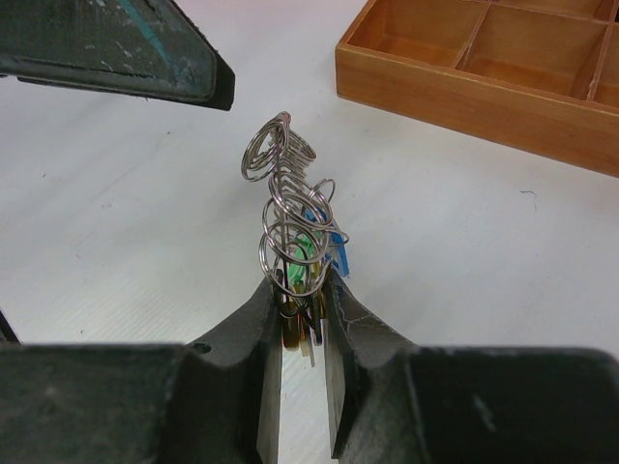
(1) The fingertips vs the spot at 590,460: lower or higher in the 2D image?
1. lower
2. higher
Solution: 2.
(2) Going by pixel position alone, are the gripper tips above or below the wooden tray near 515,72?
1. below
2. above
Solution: 1.
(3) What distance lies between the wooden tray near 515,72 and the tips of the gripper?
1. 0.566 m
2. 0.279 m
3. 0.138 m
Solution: 2.
